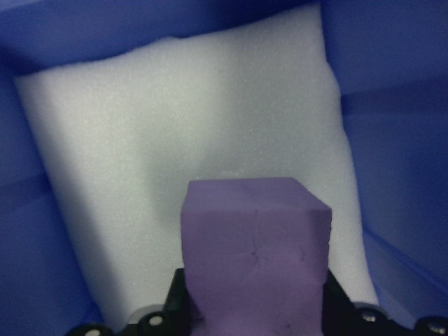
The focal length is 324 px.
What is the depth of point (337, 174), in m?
0.203
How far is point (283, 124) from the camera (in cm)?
20.0
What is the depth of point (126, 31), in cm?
17.1
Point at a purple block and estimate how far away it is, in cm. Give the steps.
Location: (255, 252)
Edges: (182, 256), (327, 256)
Apparent size = 327 - 182 = 145 px
Real size ≈ 5.7 cm
Distance from the camera = focal length * real size / apparent size = 324 * 5.7 / 145 = 12.7 cm
